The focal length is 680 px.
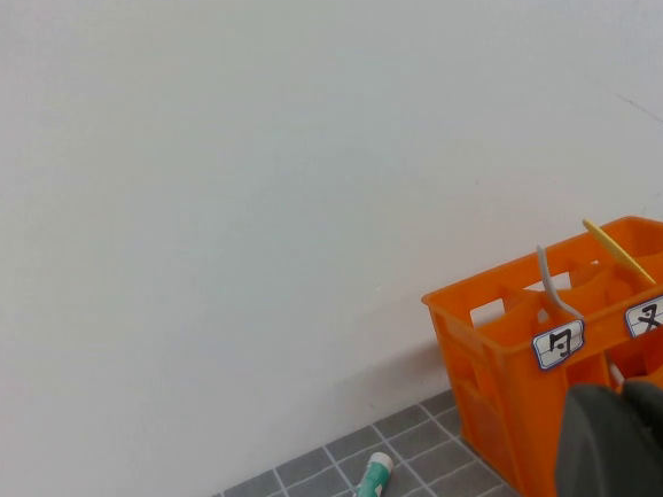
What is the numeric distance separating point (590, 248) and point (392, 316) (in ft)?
0.622

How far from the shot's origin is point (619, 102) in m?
0.683

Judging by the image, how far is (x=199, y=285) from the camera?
60.2 centimetres

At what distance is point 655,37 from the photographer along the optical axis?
679 mm

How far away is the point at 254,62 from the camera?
22.73 inches

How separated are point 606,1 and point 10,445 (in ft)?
2.194

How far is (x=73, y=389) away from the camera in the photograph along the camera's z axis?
1.941 ft

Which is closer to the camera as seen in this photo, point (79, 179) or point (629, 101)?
point (79, 179)

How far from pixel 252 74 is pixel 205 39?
0.046 meters

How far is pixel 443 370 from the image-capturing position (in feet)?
2.259

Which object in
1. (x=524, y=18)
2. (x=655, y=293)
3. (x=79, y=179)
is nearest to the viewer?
(x=655, y=293)

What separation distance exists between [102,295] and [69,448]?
5.45 inches

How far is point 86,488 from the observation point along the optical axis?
61.2cm

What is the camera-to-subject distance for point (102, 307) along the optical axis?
584mm

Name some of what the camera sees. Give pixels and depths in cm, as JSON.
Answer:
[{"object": "fork", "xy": [548, 286], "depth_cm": 49.9}, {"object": "holder", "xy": [519, 364], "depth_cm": 43.8}, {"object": "knife", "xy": [617, 249], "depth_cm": 51.0}]

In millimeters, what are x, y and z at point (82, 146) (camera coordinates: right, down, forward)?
(-198, -81, 554)

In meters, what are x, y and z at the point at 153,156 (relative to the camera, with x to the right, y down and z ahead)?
(-0.146, -0.075, 0.570)

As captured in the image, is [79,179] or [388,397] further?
[388,397]
